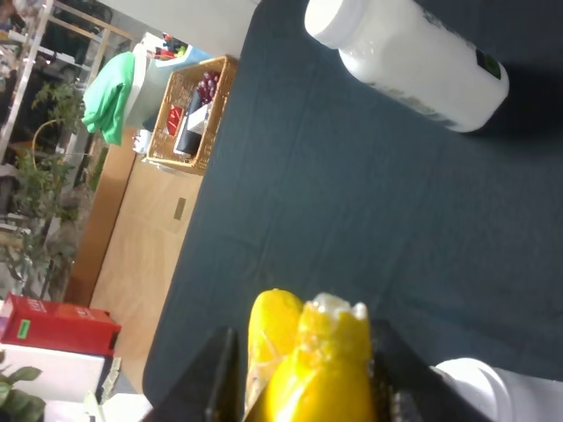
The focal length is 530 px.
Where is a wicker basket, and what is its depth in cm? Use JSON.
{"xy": [185, 79], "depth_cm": 140.2}
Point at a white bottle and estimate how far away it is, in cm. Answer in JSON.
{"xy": [396, 47], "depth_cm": 32.3}
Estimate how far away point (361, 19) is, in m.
0.31
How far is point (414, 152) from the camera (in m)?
0.45
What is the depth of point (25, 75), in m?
3.40
